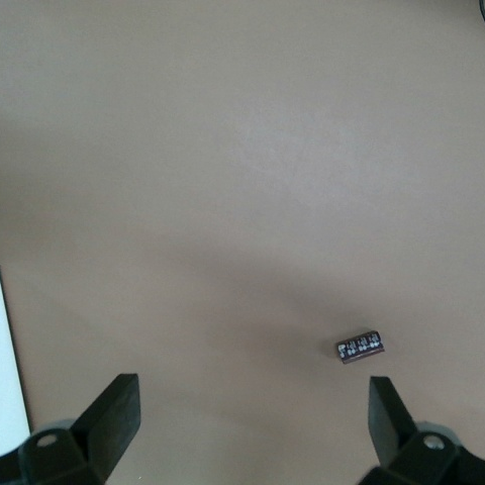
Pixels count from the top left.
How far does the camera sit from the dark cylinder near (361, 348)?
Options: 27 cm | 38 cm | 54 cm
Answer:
54 cm
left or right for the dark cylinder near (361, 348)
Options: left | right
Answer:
right
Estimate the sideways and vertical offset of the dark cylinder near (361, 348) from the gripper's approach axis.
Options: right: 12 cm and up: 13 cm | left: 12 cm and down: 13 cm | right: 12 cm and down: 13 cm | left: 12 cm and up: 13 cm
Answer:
right: 12 cm and down: 13 cm
